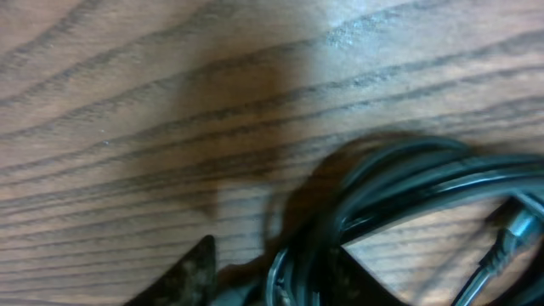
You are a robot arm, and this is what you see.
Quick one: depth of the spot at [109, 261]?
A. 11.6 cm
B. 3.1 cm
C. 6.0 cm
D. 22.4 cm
A. 11.6 cm
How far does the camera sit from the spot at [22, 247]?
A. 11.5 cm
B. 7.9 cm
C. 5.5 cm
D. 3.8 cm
A. 11.5 cm
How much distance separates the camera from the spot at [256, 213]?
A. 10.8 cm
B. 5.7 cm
A. 10.8 cm
